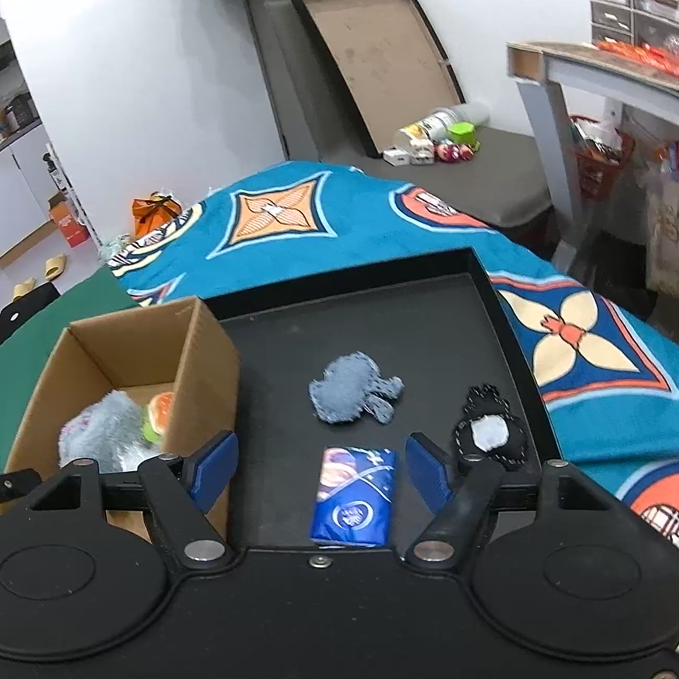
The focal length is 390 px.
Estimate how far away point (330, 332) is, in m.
0.360
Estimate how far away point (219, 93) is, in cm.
129.7
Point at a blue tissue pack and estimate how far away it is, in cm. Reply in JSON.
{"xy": [354, 501], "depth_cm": 23.4}
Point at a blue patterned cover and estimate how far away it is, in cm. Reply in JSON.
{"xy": [638, 413], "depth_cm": 23.4}
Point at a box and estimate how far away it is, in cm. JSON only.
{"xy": [145, 352], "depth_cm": 32.7}
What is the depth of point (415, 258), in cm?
35.7
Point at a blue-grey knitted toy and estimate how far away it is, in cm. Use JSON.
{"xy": [351, 383], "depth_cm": 29.8}
